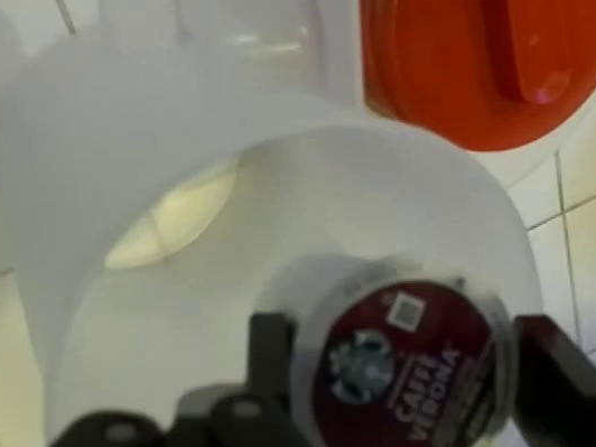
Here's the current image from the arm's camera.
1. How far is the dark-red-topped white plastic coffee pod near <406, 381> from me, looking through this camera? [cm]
Its depth is about 15.6 cm.
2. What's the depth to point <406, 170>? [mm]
The depth is 204 mm.
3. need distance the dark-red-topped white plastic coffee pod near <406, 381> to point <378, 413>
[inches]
About 0.3 in apart.
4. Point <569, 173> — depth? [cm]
Looks like 47.6 cm.
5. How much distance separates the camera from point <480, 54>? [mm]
Roughly 323 mm from the viewpoint.
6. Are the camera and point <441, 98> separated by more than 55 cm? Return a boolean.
false
